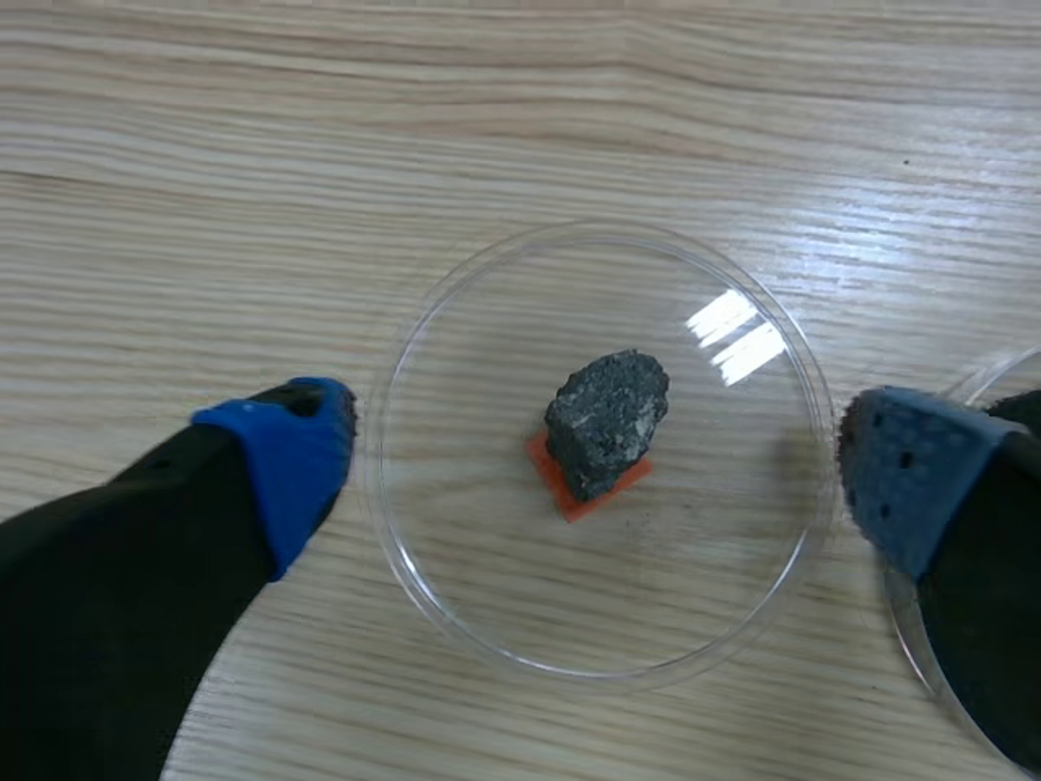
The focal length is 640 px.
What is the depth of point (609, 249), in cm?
14.2
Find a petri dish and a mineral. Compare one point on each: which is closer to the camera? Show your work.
Petri dish: pixel (472, 537), depth ≈ 13.8 cm
Mineral: pixel (605, 422), depth ≈ 11.7 cm
Compare the depths: 11.7 < 13.8
Closer to the camera: mineral
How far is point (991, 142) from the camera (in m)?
0.14
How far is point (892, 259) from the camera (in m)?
0.14
